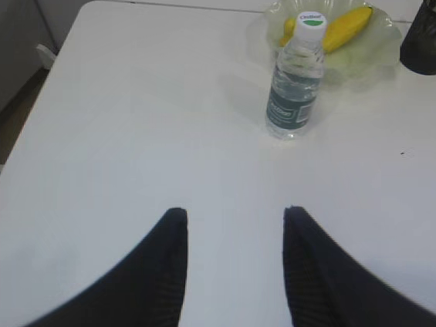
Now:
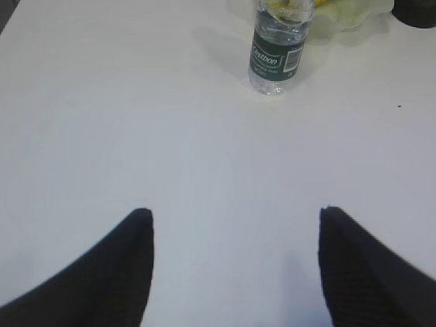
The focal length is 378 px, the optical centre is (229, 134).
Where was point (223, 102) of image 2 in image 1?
[242, 147]
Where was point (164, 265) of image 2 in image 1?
[190, 298]
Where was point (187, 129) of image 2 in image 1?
[210, 172]
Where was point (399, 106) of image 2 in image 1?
[401, 153]
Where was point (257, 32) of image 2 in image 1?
[274, 89]
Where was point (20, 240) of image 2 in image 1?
[67, 272]
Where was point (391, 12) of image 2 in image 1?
[398, 61]
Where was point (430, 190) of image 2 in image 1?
[428, 234]
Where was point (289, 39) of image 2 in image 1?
[302, 96]
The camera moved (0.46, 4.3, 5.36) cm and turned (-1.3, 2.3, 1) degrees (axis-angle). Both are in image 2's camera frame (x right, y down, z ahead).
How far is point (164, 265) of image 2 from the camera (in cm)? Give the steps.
Same point in image 1: (190, 298)
Lens distortion: small
Without the rotation = (190, 298) rotated by (1.3, -2.3, -1) degrees = (178, 289)
Shift in y = 289 − 265 = 24 px
Pixels from centre = 289 − 134 = 155 px
Depth = (focal length × move down − pixels from centre × move ahead) ÷ shift = (378 × 4.3 − 155 × 5.36) ÷ 24 = (1625.4 − 830.8) ÷ 24 = 794.6 ÷ 24 = 33.1 cm
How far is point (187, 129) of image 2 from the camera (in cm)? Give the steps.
Same point in image 1: (210, 172)
Lens distortion: small
Without the rotation = (210, 172) rotated by (1.3, -2.3, -1) degrees = (195, 164)
Shift in y = 164 − 129 = 35 px
Pixels from centre = 164 − 134 = 30 px
Depth = (focal length × move down − pixels from centre × move ahead) ÷ shift = (378 × 4.3 − 30 × 5.36) ÷ 35 = (1625.4 − 160.8) ÷ 35 = 1464.6 ÷ 35 = 41.8 cm
